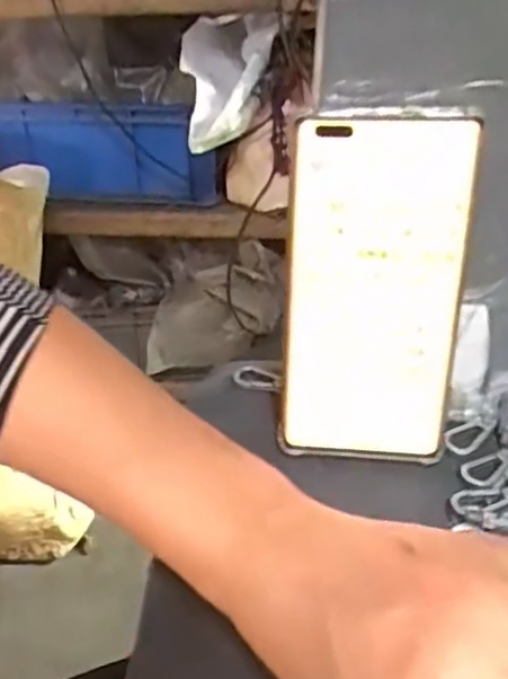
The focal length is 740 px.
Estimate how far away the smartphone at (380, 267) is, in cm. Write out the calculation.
Opposite edges: (389, 114), (362, 456)
True span across the view ≈ 15.3 cm
Span in the image = √((389 - 362)² + (456 - 114)²) = 343 px
Distance from the camera = focal length × true span / span in the image = 740 × 15.3 / 343 = 33.0 cm
